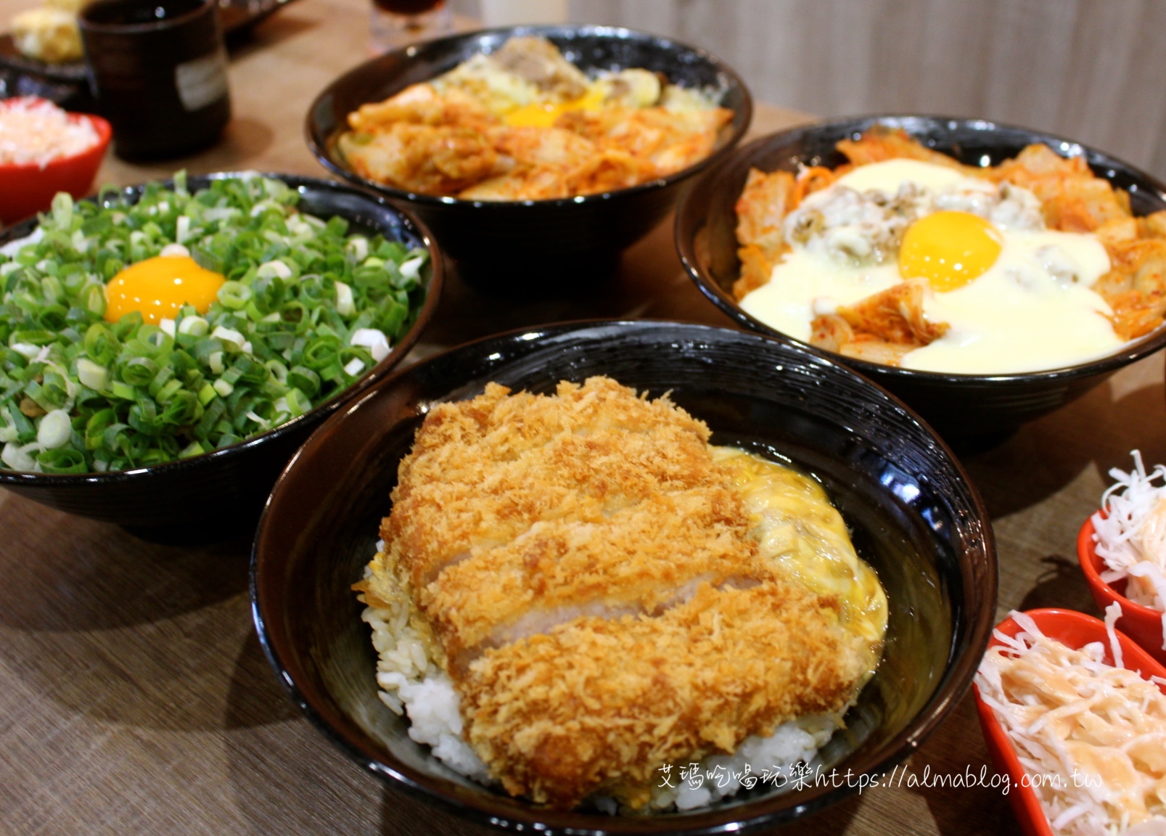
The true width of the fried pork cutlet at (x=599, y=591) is 4 inches.
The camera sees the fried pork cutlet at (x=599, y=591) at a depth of 12 inches.
